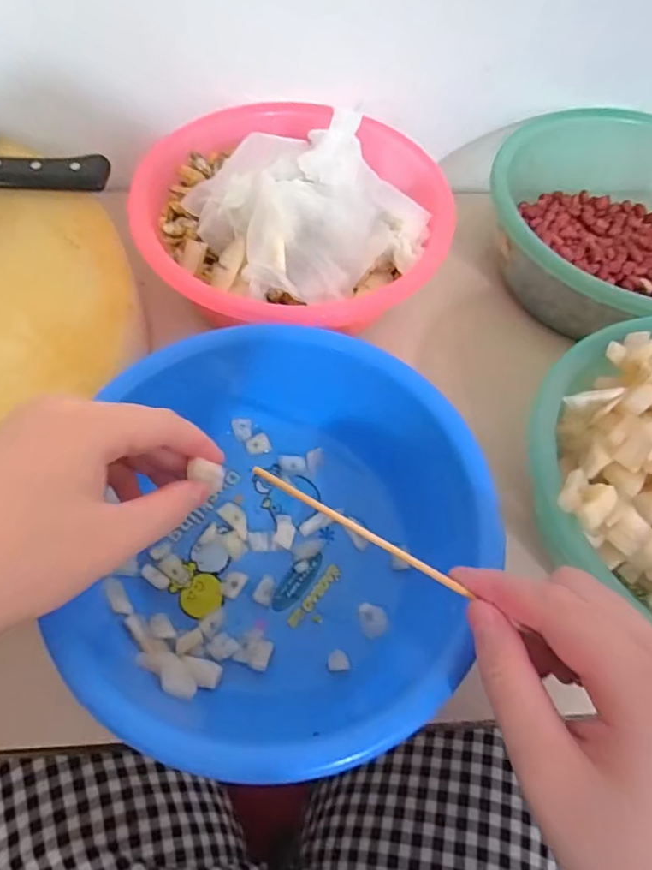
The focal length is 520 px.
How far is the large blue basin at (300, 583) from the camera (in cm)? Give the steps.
Edge pixels: (40, 620), (468, 620)
Actual span ≈ 23.8 cm
Apparent span = 468 − 40 = 428 px
Distance from the camera = focal length × actual span / apparent span = 520 × 23.8 / 428 = 28.9 cm
